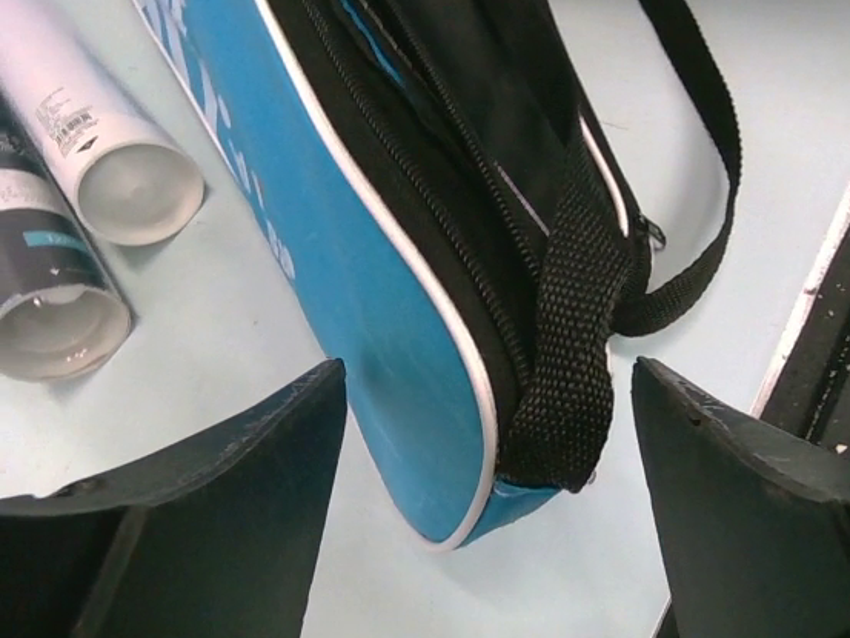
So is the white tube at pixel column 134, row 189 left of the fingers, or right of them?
For the white tube at pixel column 134, row 189, it's left.
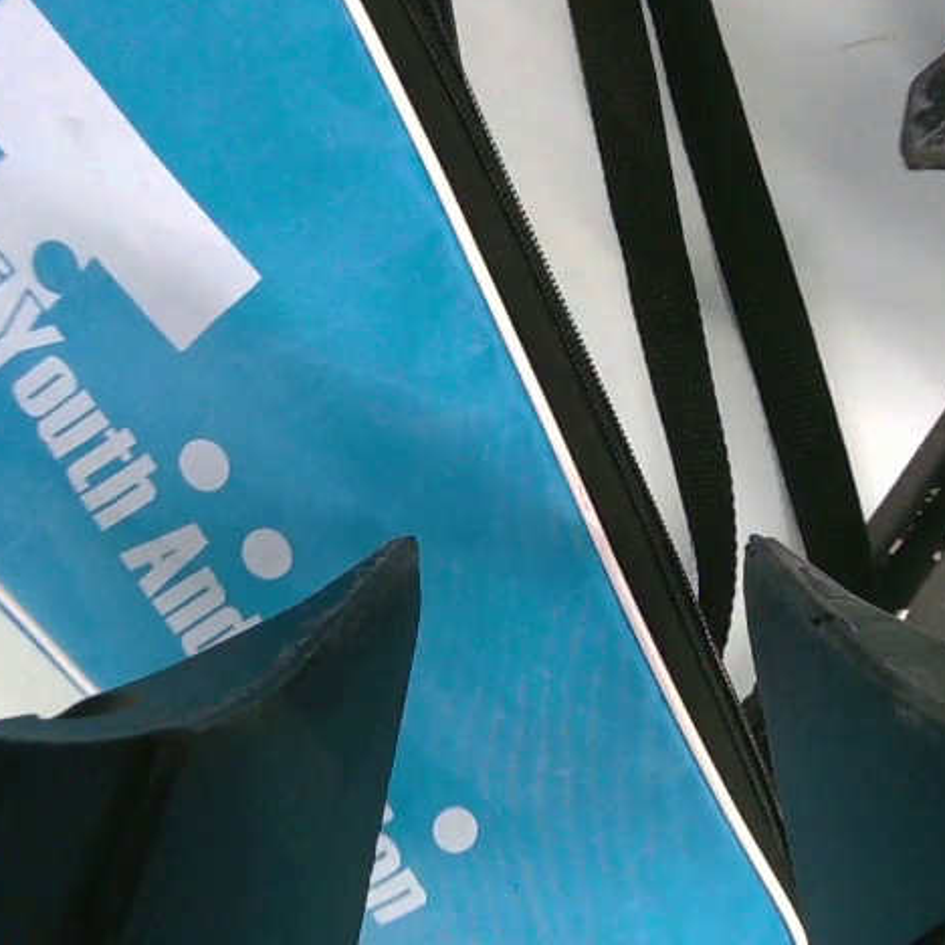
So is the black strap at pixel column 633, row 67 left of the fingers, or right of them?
For the black strap at pixel column 633, row 67, it's right.
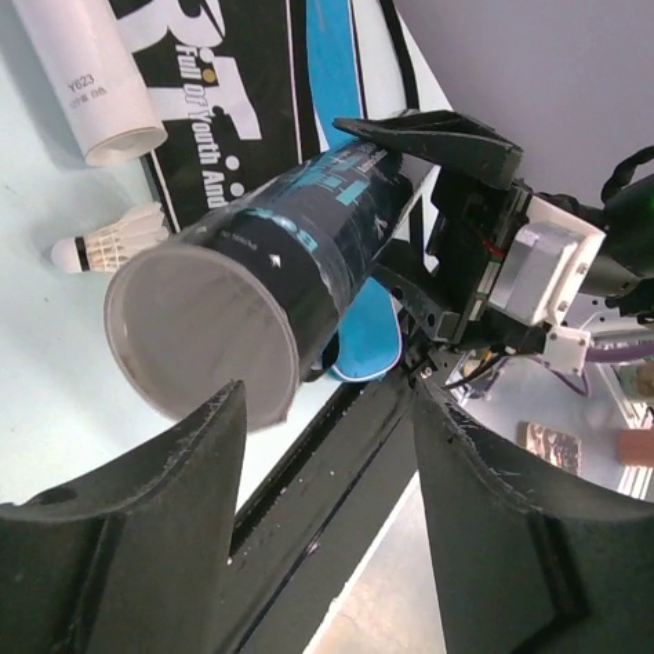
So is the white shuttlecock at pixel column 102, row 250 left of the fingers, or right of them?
For the white shuttlecock at pixel column 102, row 250, it's left.
